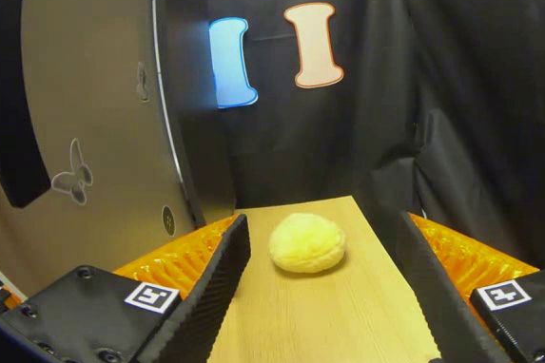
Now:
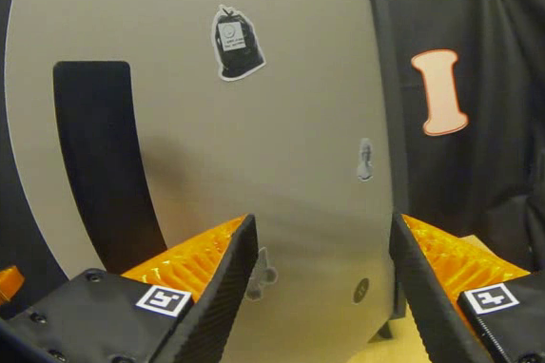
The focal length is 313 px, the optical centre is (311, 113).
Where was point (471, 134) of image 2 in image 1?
[353, 90]
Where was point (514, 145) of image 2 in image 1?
[398, 103]
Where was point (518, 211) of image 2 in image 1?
[406, 174]
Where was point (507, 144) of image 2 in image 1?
[390, 102]
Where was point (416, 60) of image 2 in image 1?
[289, 12]
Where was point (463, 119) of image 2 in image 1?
[338, 72]
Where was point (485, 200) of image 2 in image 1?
[370, 160]
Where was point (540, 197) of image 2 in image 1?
[429, 161]
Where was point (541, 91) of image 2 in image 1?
[425, 48]
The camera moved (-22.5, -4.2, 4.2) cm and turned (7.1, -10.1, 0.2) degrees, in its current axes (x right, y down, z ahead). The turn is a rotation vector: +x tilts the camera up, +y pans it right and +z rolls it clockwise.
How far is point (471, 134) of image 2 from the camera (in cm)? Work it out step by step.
In image 1: (353, 90)
Lens distortion: too large to triangulate
Estimated depth ≈ 92.9 cm
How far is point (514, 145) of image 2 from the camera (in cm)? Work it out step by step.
In image 1: (398, 103)
Lens distortion: too large to triangulate
Estimated depth ≈ 89.2 cm
